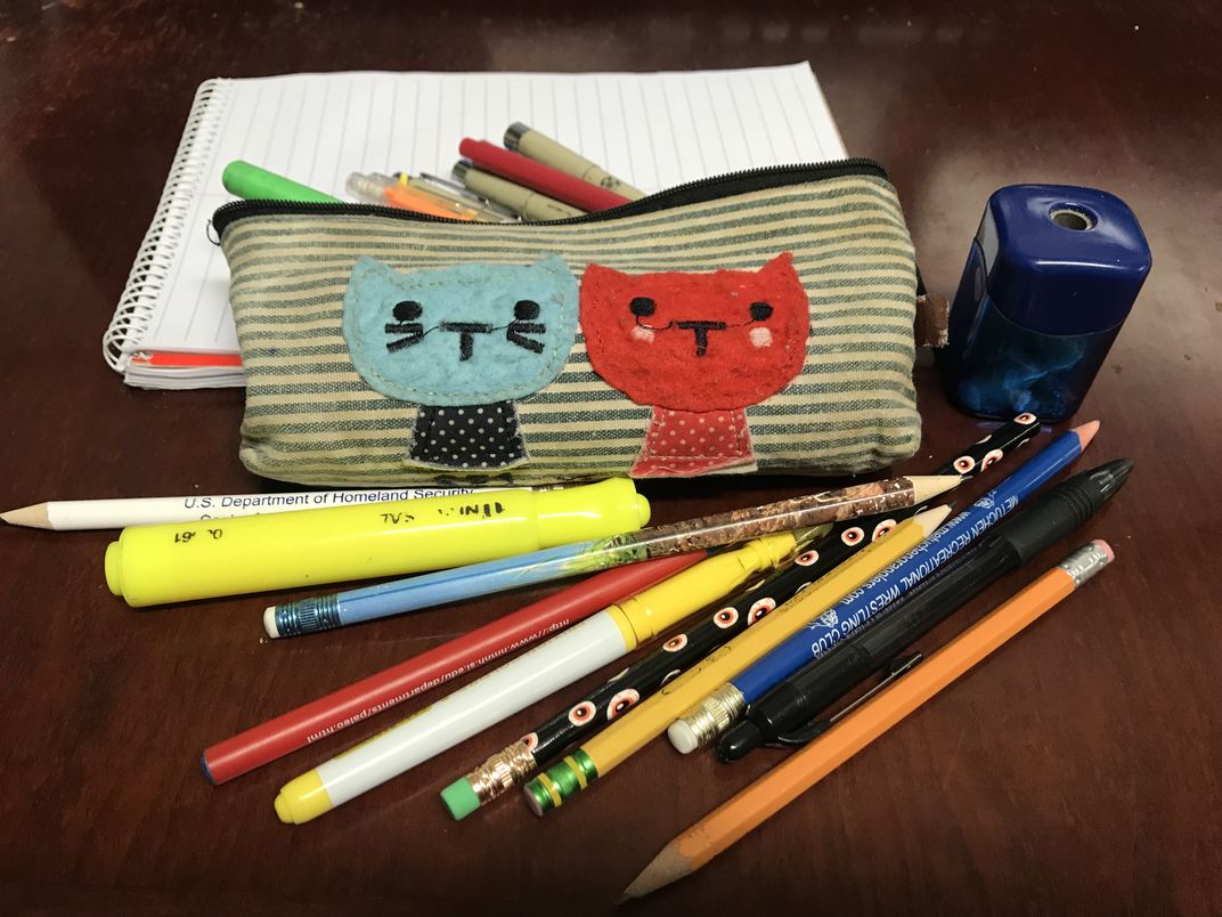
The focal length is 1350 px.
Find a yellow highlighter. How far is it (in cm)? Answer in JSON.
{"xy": [361, 541], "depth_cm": 34.3}
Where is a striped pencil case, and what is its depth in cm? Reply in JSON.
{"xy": [579, 337], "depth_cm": 35.8}
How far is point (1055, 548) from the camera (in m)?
0.36
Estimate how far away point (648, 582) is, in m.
0.35
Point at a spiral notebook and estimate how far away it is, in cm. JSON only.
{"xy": [426, 141], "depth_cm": 50.3}
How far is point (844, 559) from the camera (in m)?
0.35
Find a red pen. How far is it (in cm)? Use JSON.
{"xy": [433, 668], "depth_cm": 32.9}
